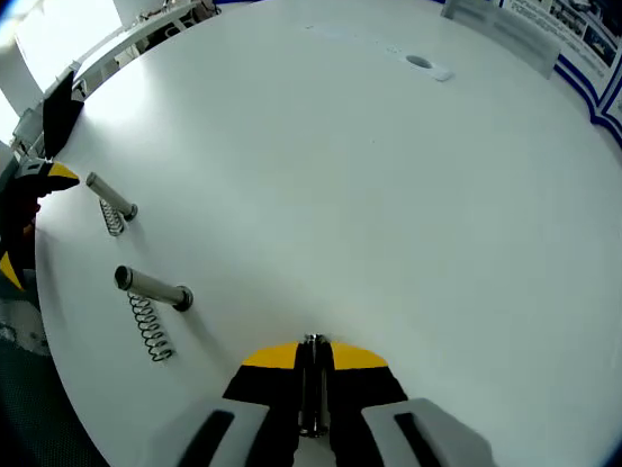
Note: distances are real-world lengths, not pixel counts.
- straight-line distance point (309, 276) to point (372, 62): 10.9 inches.
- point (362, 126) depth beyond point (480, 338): 2.9 inches.
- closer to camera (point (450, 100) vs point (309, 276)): Point (309, 276).
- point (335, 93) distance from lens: 8.2 inches.
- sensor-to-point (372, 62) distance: 9.5 inches.
